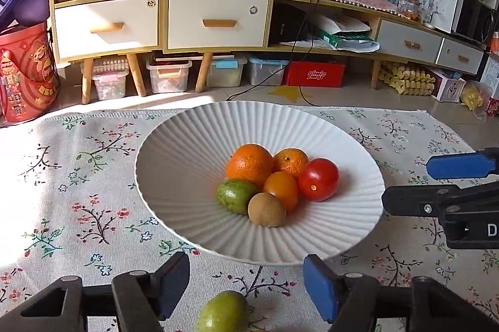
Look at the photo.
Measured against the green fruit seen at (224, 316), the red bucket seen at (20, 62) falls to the left in the image.
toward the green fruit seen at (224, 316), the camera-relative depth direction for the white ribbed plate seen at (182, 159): closer
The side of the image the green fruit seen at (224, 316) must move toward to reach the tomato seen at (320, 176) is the right.
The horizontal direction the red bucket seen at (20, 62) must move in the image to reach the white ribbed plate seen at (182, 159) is right.
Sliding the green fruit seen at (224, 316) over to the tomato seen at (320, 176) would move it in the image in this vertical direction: up.
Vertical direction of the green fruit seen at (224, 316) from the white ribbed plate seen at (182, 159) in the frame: down
